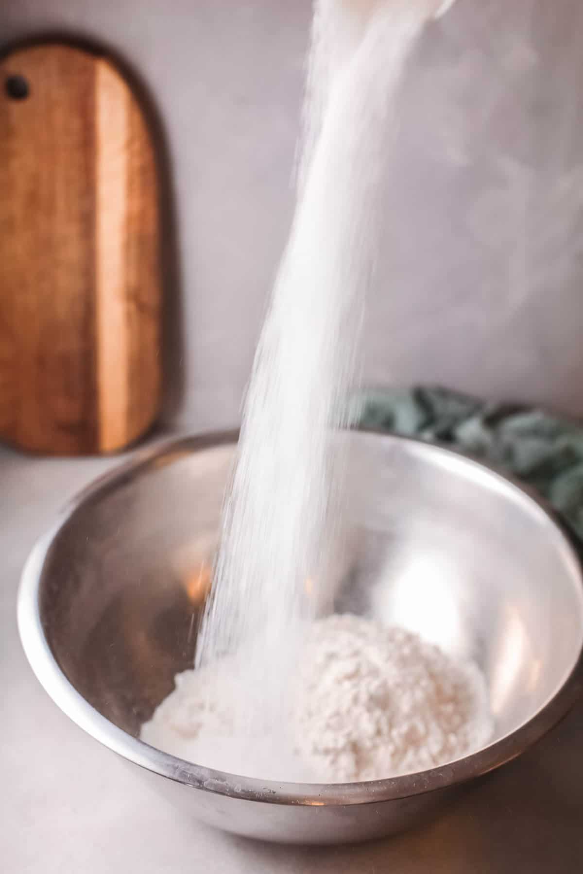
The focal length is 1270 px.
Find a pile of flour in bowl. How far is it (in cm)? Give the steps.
Pixel: (334, 711)
Edges: (143, 729), (484, 695)
Size in the image = sqrt((484 - 143)**2 + (729 - 695)**2) = 343 px
Real size ~ 15.5 cm
Depth = focal length * real size / size in the image = 1270 * 15.5 / 343 = 57.4 cm
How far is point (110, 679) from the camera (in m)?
0.590
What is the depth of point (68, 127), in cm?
70.1
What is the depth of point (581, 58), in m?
0.678
